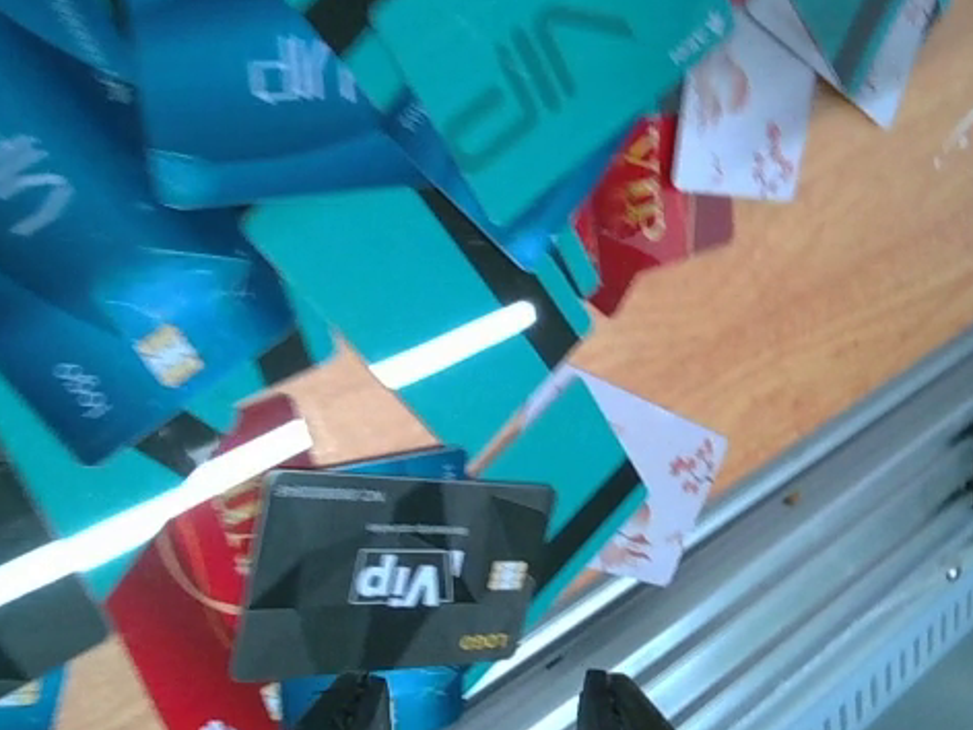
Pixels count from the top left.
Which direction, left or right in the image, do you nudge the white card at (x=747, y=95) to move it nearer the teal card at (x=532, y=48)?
Left
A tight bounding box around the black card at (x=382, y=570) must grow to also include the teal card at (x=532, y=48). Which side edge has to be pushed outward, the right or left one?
Right
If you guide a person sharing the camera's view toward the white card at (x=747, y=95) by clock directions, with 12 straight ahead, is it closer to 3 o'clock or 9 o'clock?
3 o'clock
